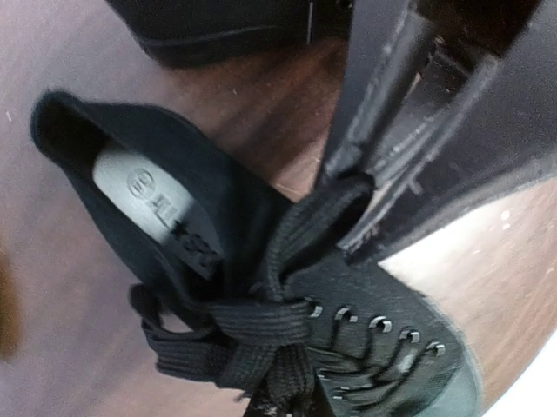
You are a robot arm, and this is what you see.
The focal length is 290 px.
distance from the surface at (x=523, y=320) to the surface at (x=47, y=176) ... 339mm.
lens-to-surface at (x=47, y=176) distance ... 142mm.
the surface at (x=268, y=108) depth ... 144mm.
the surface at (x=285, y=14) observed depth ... 107mm.
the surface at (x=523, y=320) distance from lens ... 156mm.
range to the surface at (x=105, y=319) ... 148mm.
